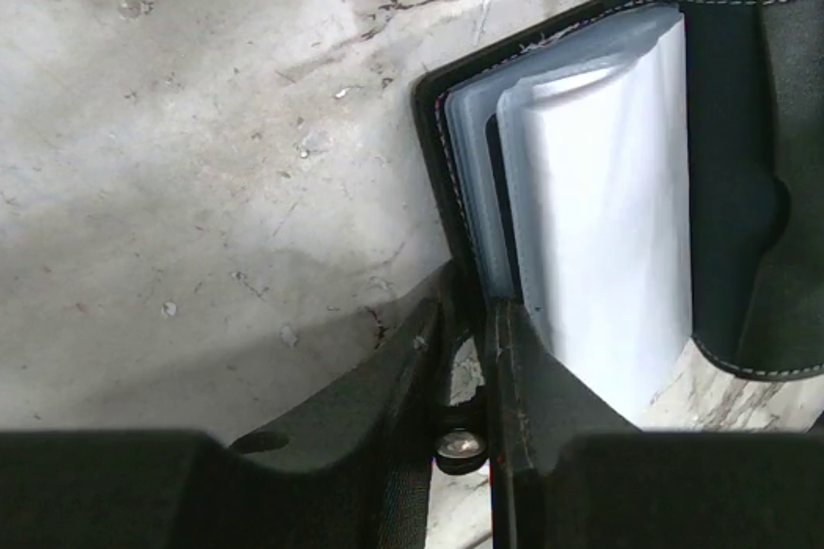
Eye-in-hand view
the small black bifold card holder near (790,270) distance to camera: 0.17 m
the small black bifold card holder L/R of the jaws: right
